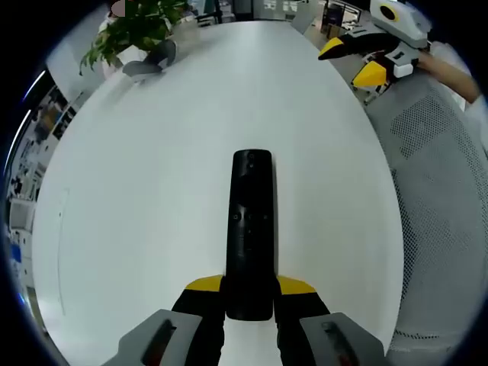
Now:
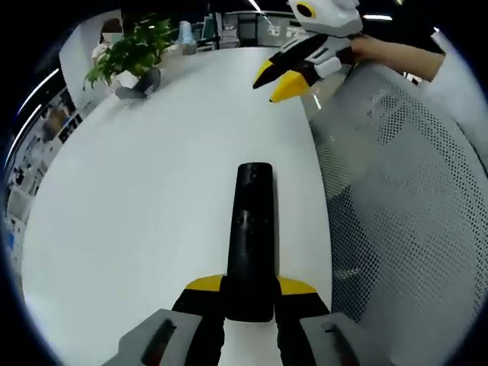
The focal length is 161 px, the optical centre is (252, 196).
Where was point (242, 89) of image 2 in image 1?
[284, 64]
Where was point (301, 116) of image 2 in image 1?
[355, 102]
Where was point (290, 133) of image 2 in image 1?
[354, 121]
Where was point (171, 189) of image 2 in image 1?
hidden
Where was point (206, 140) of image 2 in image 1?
[277, 121]
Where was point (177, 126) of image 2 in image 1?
[227, 101]
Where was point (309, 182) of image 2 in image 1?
[381, 174]
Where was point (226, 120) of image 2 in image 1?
[288, 99]
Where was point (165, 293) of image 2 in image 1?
hidden
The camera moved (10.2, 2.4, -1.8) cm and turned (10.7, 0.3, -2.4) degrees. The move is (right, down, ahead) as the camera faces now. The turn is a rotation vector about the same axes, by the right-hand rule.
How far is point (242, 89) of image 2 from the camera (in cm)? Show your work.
In image 1: (284, 64)
Lens distortion: too large to triangulate
Depth ≈ 31.9 cm
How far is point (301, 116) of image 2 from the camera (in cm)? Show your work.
In image 1: (355, 102)
Lens distortion: too large to triangulate
Depth ≈ 25.3 cm
